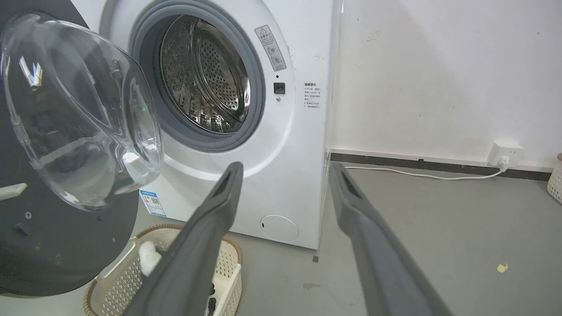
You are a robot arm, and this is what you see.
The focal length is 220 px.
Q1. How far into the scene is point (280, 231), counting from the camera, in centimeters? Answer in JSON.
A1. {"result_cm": 61.7}

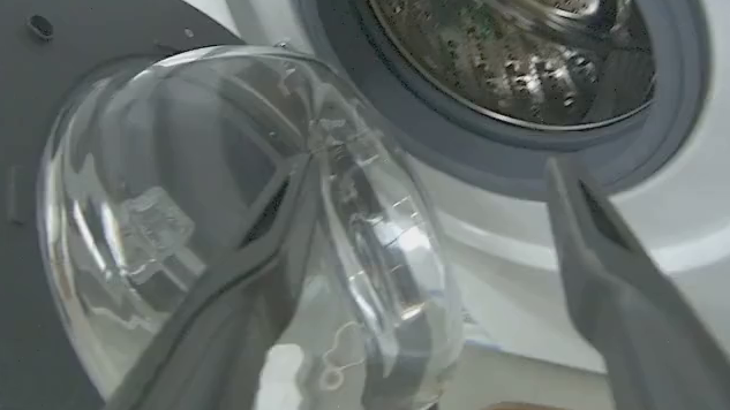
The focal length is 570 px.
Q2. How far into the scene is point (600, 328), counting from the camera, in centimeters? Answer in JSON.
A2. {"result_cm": 8.4}

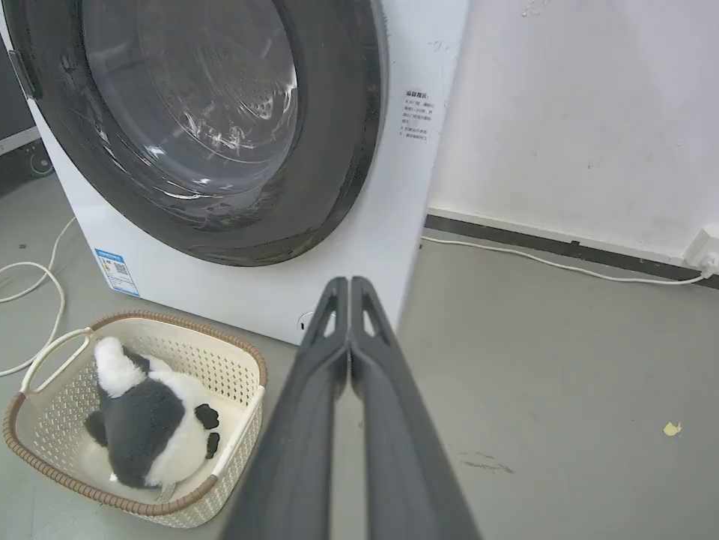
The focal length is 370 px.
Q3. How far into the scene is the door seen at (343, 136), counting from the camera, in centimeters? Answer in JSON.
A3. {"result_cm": 36.2}

